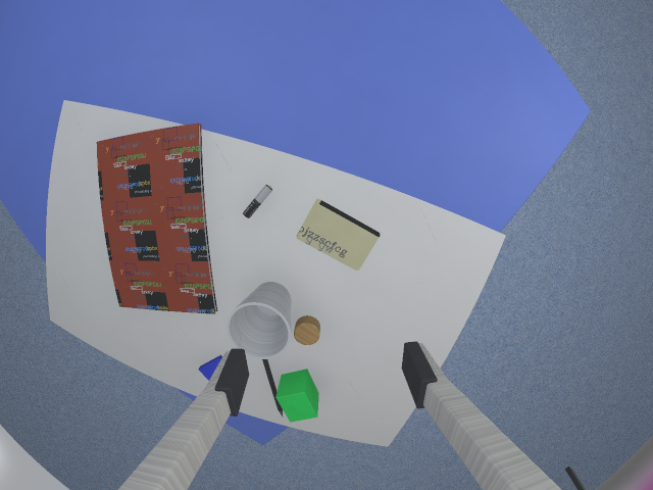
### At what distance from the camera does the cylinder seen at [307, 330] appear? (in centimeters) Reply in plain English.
In camera coordinates, the cylinder seen at [307, 330] has a depth of 37.3 centimeters.

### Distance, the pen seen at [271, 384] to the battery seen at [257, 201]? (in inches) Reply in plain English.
From the pen seen at [271, 384] to the battery seen at [257, 201] it is 10.2 inches.

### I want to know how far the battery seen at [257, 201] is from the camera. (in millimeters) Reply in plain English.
Measured from the camera, the battery seen at [257, 201] is 346 millimeters away.

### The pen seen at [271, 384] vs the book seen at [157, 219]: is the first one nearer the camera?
no

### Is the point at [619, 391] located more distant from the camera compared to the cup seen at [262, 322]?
yes

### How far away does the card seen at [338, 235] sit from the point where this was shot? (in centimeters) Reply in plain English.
The card seen at [338, 235] appears at a camera distance of 36.4 centimeters.

